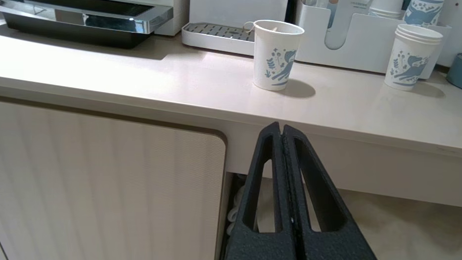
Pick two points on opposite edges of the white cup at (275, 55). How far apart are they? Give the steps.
True size ≈ 10.8 cm
Edges: (275, 21), (275, 90)
Apparent size = 90 - 21 = 69 px
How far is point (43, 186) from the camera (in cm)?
51.0
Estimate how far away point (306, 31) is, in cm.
59.1
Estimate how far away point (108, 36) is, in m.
0.543
